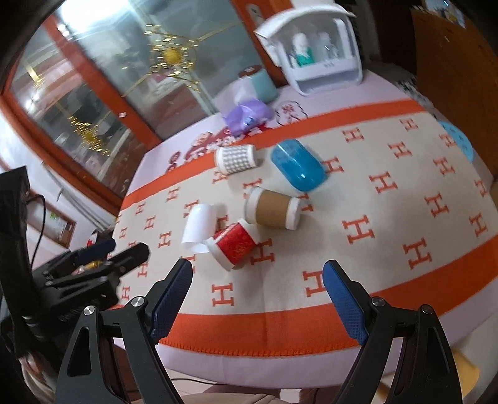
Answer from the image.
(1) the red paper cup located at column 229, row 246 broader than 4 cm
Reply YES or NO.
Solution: YES
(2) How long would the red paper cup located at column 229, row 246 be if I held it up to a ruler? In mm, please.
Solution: 85 mm
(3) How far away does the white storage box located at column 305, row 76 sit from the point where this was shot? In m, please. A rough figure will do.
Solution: 0.47 m
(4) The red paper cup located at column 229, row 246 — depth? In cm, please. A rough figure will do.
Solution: 31 cm
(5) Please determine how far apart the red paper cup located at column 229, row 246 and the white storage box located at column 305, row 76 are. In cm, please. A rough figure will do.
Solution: 55 cm
